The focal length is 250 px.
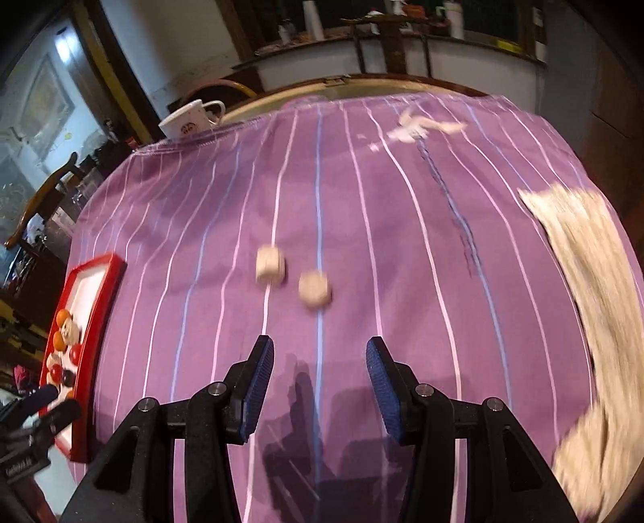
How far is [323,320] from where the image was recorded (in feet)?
0.57

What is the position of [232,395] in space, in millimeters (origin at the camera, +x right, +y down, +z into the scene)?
(-29, 40, 74)

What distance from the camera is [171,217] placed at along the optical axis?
30.3 centimetres

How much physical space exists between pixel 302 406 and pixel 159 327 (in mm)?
163

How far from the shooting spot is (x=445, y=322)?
150 millimetres

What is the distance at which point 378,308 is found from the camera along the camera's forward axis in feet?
0.55

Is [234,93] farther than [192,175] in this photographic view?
Yes

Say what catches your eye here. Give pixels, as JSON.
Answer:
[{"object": "beige woven cloth", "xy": [591, 257]}]

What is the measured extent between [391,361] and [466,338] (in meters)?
0.09

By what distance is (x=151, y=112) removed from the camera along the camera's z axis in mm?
1144

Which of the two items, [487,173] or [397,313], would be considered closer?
[397,313]

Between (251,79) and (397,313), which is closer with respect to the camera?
(397,313)

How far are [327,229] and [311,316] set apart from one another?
3.25 inches

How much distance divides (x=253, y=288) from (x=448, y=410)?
0.565ft

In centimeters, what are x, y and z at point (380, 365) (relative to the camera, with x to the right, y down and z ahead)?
(2.5, 3.6, 9.4)

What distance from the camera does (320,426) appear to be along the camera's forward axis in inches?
5.35

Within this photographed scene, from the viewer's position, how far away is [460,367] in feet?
0.44

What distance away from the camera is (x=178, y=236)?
0.883ft
